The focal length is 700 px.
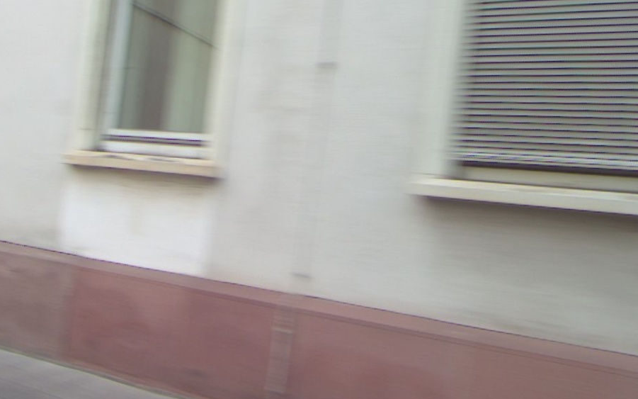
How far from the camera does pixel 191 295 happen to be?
508cm

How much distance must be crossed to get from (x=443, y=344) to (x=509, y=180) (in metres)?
1.06

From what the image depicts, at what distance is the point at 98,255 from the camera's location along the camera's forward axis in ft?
18.2

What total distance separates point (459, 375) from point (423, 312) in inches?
16.8

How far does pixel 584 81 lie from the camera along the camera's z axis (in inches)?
173

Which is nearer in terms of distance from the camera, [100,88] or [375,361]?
[375,361]

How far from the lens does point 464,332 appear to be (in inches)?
173

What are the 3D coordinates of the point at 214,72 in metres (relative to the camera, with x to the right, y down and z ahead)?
(-0.94, -1.08, 6.21)

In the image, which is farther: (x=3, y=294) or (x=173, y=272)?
(x=3, y=294)

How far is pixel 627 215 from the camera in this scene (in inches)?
159

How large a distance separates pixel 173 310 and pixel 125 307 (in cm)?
44

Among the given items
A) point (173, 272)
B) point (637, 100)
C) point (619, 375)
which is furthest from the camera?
point (173, 272)

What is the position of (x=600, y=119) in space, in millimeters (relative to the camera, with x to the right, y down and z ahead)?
(1598, -435, 4326)

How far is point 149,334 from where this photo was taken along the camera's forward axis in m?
5.17

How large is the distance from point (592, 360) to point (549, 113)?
1.41 m

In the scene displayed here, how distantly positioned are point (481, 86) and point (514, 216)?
0.83 metres

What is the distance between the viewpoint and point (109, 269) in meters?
5.42

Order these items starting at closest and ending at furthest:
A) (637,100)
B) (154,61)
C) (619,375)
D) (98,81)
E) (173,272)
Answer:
(619,375)
(637,100)
(173,272)
(98,81)
(154,61)

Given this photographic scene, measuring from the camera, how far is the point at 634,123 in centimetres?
425

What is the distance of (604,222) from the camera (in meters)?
4.20

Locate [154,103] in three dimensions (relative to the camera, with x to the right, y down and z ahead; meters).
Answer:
(-2.08, -1.17, 8.67)

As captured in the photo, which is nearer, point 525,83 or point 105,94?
point 525,83

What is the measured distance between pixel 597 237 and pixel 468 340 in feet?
2.98
